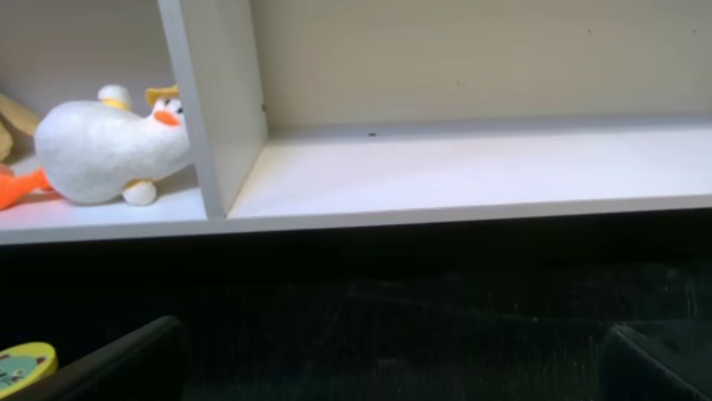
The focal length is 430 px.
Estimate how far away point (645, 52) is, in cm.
47.5
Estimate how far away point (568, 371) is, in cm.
29.2
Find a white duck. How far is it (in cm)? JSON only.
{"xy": [110, 151], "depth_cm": 30.1}
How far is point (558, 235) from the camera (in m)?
0.44
